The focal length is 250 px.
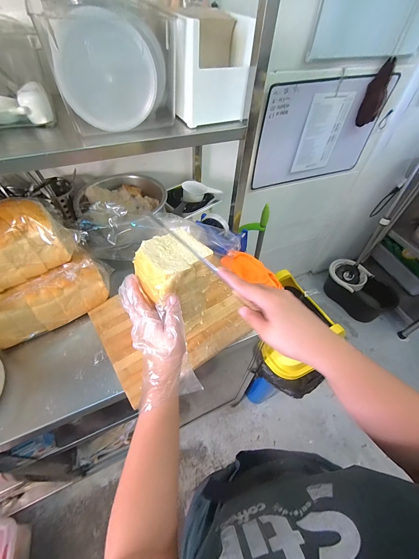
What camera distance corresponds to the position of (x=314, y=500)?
0.827 feet

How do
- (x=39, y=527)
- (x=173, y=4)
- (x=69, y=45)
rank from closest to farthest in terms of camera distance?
(x=69, y=45) < (x=173, y=4) < (x=39, y=527)

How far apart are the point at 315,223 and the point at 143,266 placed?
50.47 inches

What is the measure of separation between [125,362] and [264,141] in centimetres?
90.1

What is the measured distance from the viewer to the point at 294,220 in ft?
4.639

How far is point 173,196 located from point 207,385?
97.2 cm

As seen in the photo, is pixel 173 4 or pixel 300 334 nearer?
pixel 300 334

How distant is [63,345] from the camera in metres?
0.542

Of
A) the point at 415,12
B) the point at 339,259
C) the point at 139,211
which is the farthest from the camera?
the point at 339,259

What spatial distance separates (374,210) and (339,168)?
42.8 cm

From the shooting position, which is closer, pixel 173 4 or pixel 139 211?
pixel 173 4

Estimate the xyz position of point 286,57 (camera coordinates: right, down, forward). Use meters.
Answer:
(0.236, -0.678, 0.760)

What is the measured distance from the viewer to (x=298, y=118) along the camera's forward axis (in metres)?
0.919

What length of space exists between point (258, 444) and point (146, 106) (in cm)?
140.1

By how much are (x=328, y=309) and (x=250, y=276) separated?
1.227m

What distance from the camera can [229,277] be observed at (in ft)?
1.105

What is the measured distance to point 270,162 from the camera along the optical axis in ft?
3.330

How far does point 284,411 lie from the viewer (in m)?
1.253

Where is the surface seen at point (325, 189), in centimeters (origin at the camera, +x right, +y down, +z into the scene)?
(60.0, -46.2, 128.2)

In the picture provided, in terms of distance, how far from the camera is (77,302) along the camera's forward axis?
1.816 ft

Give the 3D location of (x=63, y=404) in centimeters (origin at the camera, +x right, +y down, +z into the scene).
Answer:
(-28.0, 23.9, 47.6)

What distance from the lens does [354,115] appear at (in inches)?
39.30

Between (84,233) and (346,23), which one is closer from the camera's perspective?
(84,233)
